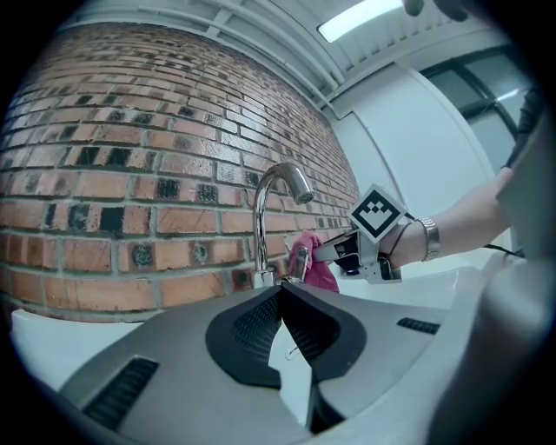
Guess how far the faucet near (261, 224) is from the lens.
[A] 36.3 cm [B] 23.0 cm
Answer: B
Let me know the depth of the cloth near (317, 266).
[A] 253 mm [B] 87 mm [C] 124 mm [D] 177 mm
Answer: A
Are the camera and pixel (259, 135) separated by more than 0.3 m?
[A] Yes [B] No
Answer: A
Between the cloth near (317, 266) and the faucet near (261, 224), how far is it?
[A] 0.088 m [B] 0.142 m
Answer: B
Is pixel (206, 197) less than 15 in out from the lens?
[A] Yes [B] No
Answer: A
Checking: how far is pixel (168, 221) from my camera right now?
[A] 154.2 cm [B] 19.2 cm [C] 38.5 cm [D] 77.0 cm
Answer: B
